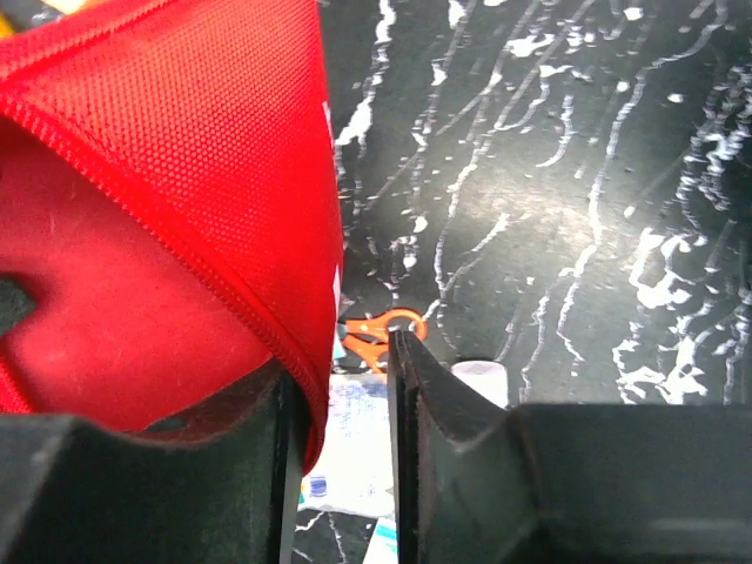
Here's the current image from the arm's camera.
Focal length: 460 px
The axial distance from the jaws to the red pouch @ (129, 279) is 0.4 inches.
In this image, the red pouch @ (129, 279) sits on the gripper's left.
